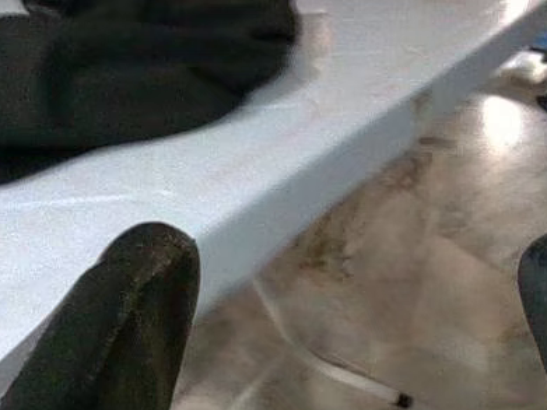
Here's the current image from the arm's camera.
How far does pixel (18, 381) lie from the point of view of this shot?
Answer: Approximately 6.3 cm.
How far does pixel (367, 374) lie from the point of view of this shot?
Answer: Approximately 106.2 cm.
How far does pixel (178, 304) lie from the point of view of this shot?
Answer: Approximately 9.2 cm.
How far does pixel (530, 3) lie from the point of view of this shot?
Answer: Approximately 63.2 cm.
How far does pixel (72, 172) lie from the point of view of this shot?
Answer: Approximately 36.2 cm.
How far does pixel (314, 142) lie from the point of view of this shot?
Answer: Approximately 37.9 cm.
